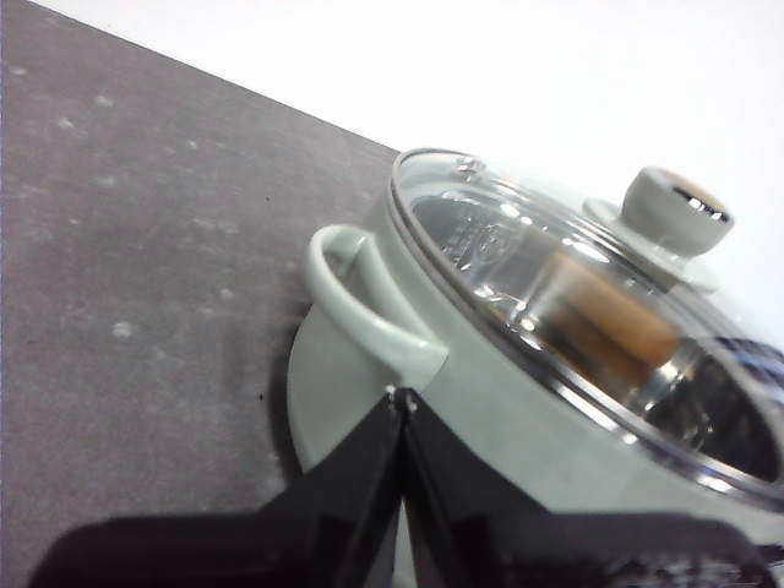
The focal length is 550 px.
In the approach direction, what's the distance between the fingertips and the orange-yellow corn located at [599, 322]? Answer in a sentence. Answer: Measured along the approach axis, the fingertips are short of the orange-yellow corn located at [599, 322] by 17.8 centimetres.
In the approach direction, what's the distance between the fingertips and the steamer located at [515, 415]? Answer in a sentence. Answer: Measured along the approach axis, the fingertips are short of the steamer located at [515, 415] by 4.0 centimetres.
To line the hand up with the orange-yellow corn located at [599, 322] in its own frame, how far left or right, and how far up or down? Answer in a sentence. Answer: The gripper should go 11.3 centimetres to the right and 5.5 centimetres down.
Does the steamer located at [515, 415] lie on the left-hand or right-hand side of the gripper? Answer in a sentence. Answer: To center on the steamer located at [515, 415], the arm must translate right.
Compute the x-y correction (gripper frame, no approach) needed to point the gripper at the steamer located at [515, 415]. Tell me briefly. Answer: Go 3.7 centimetres to the right and 2.8 centimetres down.
